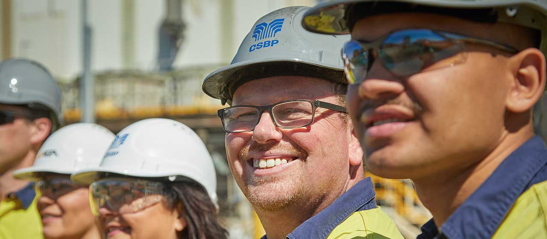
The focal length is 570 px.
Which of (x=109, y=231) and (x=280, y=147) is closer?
(x=280, y=147)

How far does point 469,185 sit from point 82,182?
11.2ft

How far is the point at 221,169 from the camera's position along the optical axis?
19.9 m

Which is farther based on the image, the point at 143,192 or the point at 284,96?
the point at 143,192

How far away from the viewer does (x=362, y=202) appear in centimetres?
272

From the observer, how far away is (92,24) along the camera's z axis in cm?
2327

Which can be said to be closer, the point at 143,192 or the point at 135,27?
the point at 143,192

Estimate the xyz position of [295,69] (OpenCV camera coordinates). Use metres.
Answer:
(0.11, -0.25, 2.90)

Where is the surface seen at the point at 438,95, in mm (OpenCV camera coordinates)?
(462, -67, 1604)

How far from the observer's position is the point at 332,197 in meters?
2.82

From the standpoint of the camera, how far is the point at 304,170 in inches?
108

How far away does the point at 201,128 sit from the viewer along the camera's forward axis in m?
19.2

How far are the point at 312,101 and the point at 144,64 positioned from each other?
70.2ft

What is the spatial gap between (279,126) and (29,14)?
23154 millimetres

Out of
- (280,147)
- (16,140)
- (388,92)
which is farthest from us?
(16,140)

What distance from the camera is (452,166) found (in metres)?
1.66

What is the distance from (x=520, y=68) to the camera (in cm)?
168

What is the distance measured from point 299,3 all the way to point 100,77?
26.7 ft

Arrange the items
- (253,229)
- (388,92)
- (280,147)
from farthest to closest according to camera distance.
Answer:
(253,229) > (280,147) > (388,92)

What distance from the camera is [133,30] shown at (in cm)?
2334

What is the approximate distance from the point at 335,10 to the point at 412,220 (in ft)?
33.5

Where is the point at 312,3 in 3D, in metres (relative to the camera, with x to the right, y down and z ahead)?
(1.44, -4.33, 21.23)

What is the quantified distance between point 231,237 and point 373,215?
9051mm
